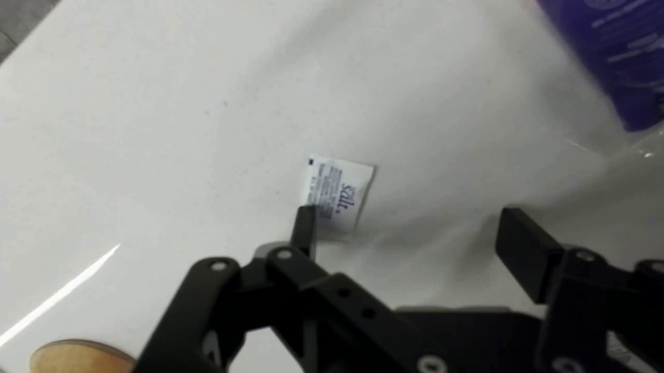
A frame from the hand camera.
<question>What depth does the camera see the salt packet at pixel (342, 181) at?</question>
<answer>155mm or so.</answer>
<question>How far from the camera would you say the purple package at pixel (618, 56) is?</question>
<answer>I'd say 121mm.</answer>
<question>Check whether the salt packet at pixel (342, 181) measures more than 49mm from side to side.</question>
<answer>No</answer>
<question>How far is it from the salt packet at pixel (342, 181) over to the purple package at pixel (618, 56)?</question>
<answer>roughly 101mm</answer>
